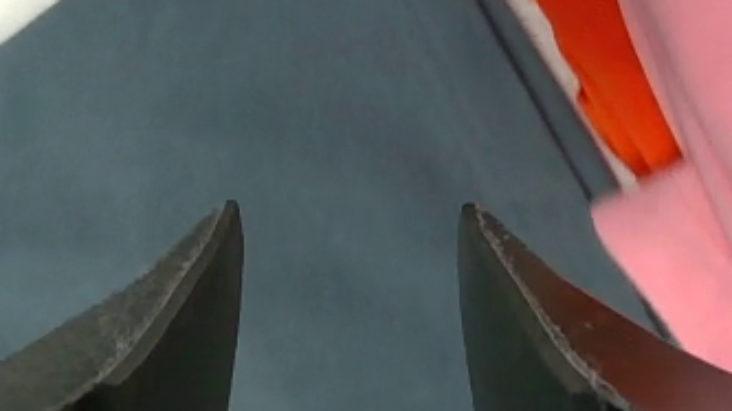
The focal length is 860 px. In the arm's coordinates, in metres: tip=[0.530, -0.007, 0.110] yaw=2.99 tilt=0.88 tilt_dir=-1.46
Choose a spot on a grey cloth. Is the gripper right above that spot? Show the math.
Grey cloth: at (291, 56)
Spot straight below the gripper: (446, 183)
Offset right in the picture ≈ -0.043 m
Offset up in the picture ≈ 0.035 m
Picture right, in the arm's axes = (cos(yaw), sin(yaw)) = (cos(2.99), sin(2.99)) = (-0.989, 0.151)
Picture up, in the arm's axes = (-sin(yaw), cos(yaw)) = (-0.151, -0.989)
Move = offset right × picture right + offset up × picture up = -0.043 × (-0.989, 0.151) + 0.035 × (-0.151, -0.989) = (0.037, -0.041) m
Target = tip + move = (0.530, -0.007) + (0.037, -0.041) = (0.567, -0.048) m
Length of the move = √(0.037² + (-0.041)²) = 0.055 m
Lined up (within 0.02 m)? 0.055 ≥ 0.02, so no
